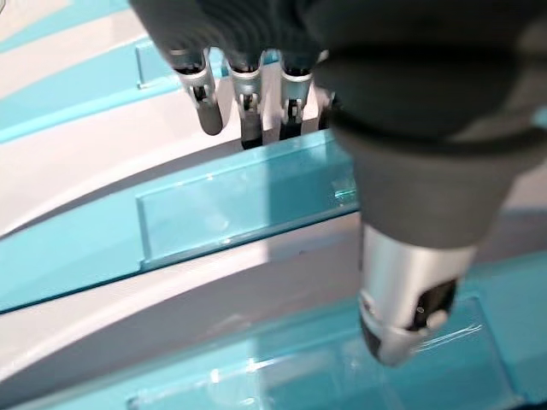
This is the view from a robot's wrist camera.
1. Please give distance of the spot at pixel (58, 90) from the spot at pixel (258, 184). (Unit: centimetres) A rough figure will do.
That's roughly 19cm.
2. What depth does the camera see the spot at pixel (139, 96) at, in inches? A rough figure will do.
About 8in.
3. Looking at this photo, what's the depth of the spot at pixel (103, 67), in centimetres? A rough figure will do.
Approximately 21cm.
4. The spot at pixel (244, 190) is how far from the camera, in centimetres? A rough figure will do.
Estimated at 14cm.
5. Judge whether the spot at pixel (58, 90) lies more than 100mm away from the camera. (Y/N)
Y
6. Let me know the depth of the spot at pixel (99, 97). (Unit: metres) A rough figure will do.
I'd say 0.20m.
